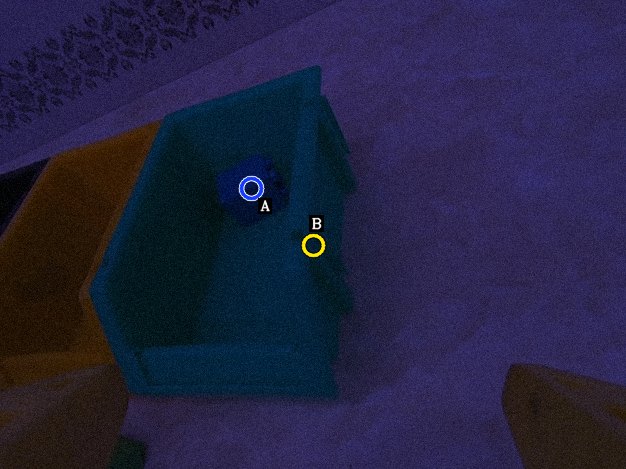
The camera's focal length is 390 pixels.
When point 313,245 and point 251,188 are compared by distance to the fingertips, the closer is point 313,245.
